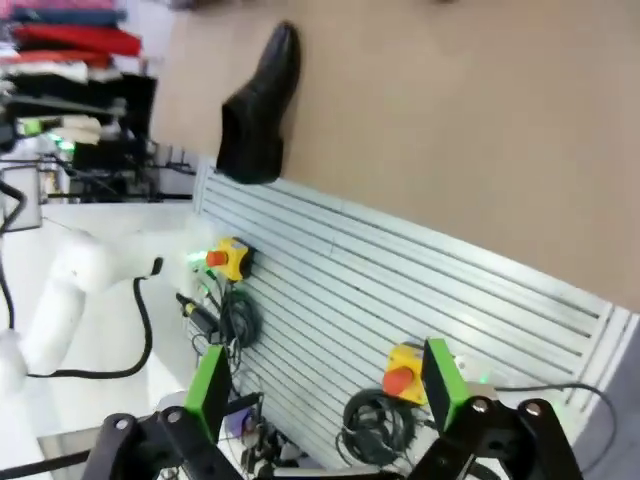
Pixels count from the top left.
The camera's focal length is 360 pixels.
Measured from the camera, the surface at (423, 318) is 57.2cm away.
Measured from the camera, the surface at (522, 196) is 34.2cm away.
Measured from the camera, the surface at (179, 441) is 8.7cm away.
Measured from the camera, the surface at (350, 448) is 64.1cm away.
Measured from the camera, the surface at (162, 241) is 82.0cm away.
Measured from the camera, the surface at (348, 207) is 65.8cm away.
